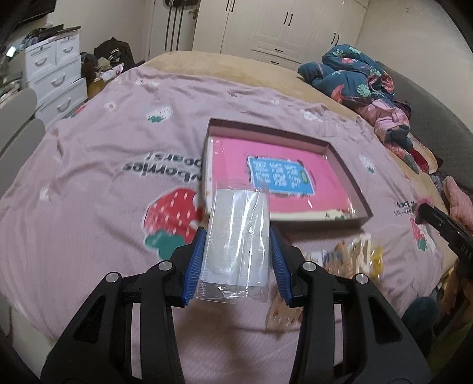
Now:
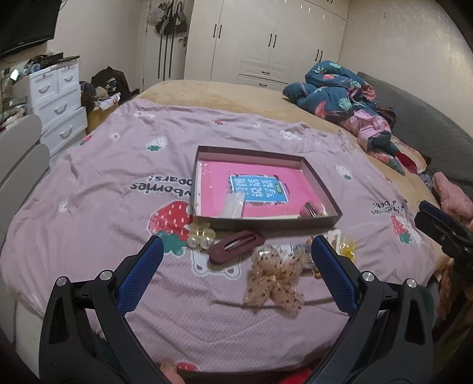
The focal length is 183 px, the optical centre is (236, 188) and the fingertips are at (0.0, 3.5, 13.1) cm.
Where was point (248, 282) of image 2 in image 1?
[272, 302]
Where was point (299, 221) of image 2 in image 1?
[328, 223]
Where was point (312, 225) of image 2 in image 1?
[341, 226]
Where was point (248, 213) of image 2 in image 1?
[271, 207]
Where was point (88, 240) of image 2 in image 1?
[71, 237]
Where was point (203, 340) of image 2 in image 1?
[216, 370]
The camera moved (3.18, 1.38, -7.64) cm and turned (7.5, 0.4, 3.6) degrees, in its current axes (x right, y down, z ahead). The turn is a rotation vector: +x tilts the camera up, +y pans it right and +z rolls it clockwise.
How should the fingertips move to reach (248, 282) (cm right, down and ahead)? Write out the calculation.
Match in image 1: (272, 302)
Lens distortion: too large to triangulate
Estimated depth ≈ 22.7 cm
Right of the camera ≈ 1.6 cm
Down from the camera ≈ 13.0 cm
From the fingertips = (right, down, depth) - fingertips = (1.6, 13.0, 22.7) - (0.0, 3.5, 13.1) = (1.6, 9.5, 9.6) cm
Between the fingers? no
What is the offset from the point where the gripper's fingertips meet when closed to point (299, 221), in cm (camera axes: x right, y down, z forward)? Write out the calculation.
Match in image 1: (328, 223)
Lens distortion: too large to triangulate
Estimated depth ≈ 31.5 cm
Right of the camera ≈ 11.6 cm
Down from the camera ≈ 6.1 cm
From the fingertips = (right, down, depth) - fingertips = (11.6, 6.1, 31.5) - (0.0, 3.5, 13.1) = (11.6, 2.6, 18.4) cm
Between the fingers? no
